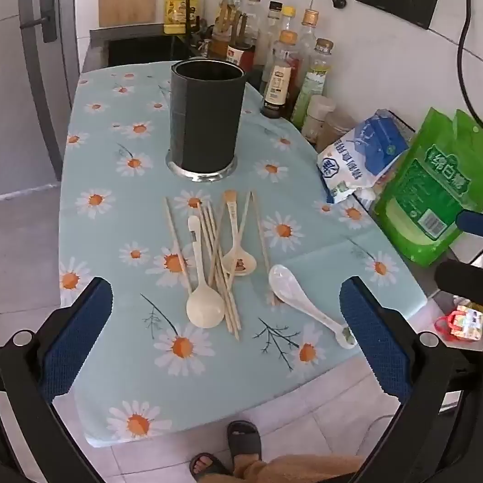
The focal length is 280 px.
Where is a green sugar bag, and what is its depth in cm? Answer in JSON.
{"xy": [454, 167], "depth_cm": 29.8}
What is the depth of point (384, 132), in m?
0.398
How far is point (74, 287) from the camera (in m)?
0.289
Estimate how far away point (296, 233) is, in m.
0.392
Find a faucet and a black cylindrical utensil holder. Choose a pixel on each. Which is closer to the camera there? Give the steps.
Faucet: at (188, 21), depth ≈ 100.8 cm
Black cylindrical utensil holder: at (205, 101), depth ≈ 35.2 cm
Depths: 35.2 < 100.8
Closer: black cylindrical utensil holder
